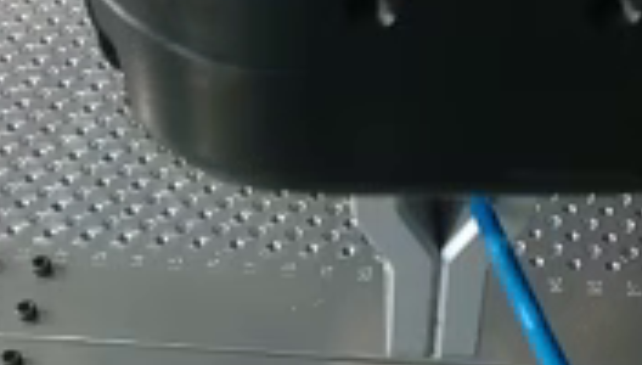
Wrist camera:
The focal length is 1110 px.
- Pixel (x=162, y=326): less than 20 centimetres from camera?
- No.
- What distance is pixel (x=187, y=323) from the camera at? No need to be exact. Don't use digits.
- Fifty-five centimetres.
- What's the depth to pixel (x=60, y=341)? No need to be exact. Don't use digits.
- Fifty-five centimetres.
- Give me the depth of pixel (x=242, y=217). No need to be exact. Don't use digits.
- Sixty centimetres.
- Estimate the distance that separates pixel (x=187, y=323) and pixel (x=282, y=231). No need to be exact. Don't use digits.
- Eight centimetres.
